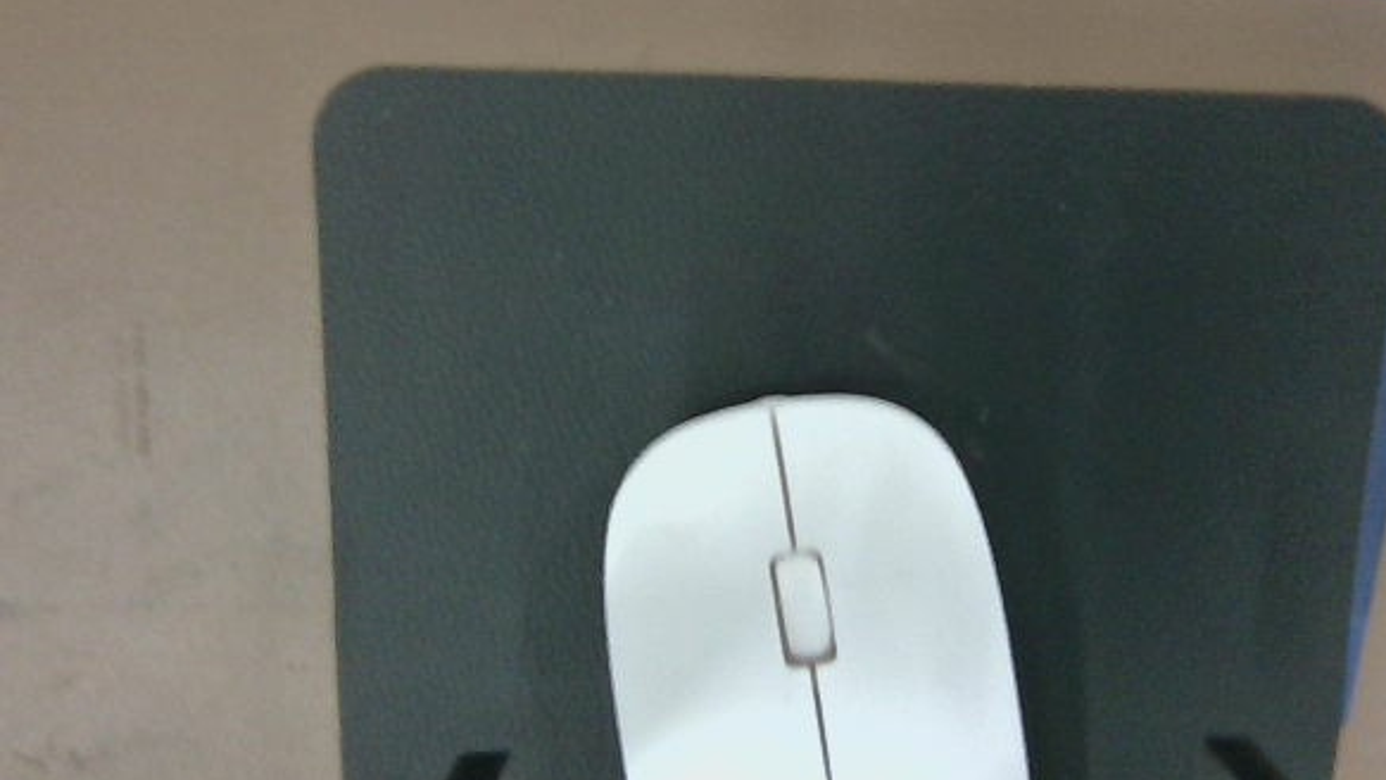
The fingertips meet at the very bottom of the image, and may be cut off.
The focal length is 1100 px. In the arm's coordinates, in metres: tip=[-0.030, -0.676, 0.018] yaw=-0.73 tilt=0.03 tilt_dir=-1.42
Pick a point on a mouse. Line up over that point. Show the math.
Mouse: at (809, 659)
Spot straight below the gripper: (849, 776)
Gap right in the image: about -0.005 m
Gap up in the image: about 0.018 m
Image right, in the arm's axes = (cos(yaw), sin(yaw)) = (cos(-0.73), sin(-0.73)) = (0.745, -0.667)
Image up, in the arm's axes = (-sin(yaw), cos(yaw)) = (0.667, 0.745)
Move = gap right * image right + gap up * image up = -0.005 * (0.745, -0.667) + 0.018 * (0.667, 0.745) = (0.008, 0.017) m
New position = tip + move = (-0.030, -0.676) + (0.008, 0.017) = (-0.022, -0.659) m
Distance to move = sqrt(0.008^2 + 0.017^2) = 0.019 m
Already lined up (within 0.02 m)? 0.019 < 0.02, so yes
